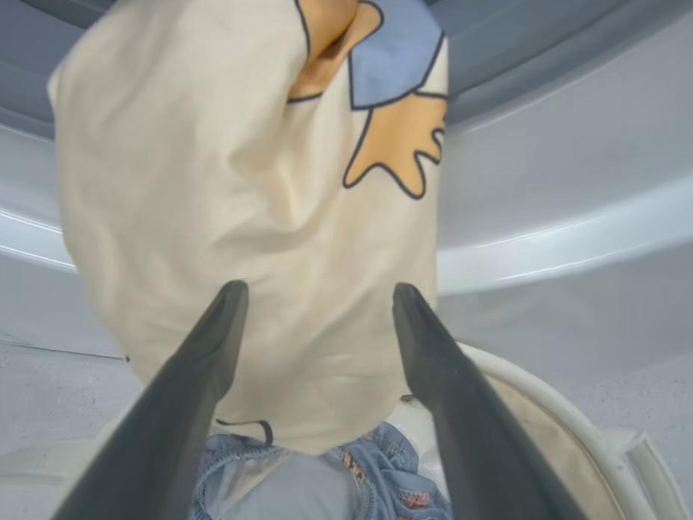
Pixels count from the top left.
depth to pixel (665, 107) - 11.2 cm.
closest to lens, pixel (33, 204) or pixel (504, 195) - Pixel (504, 195).
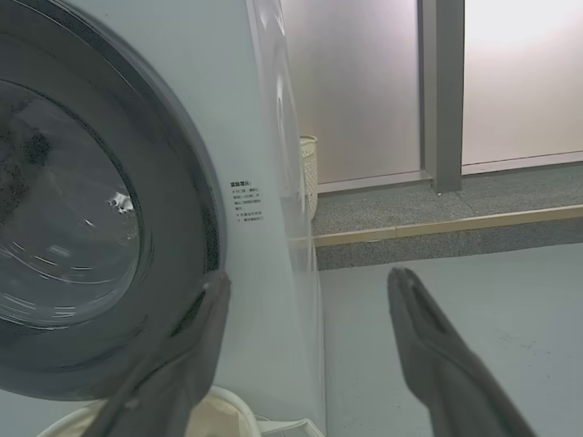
depth to the wooden strip located at (563, 214) - 109.9 cm.
closest to lens, pixel (482, 239) or pixel (58, 104) - Pixel (58, 104).
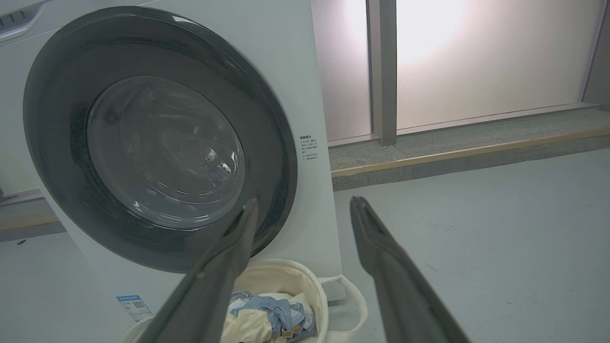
depth to the bright pale wall located at (477, 62) - 135.0 cm.
closest to lens, pixel (341, 27) or pixel (229, 70) - Pixel (229, 70).
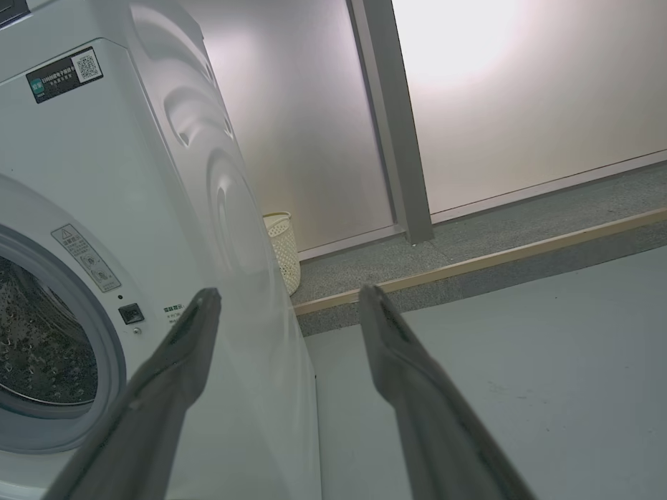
depth to pixel (471, 243) - 119.3 cm.
closest to lens, pixel (113, 462) or pixel (506, 228) - Pixel (113, 462).
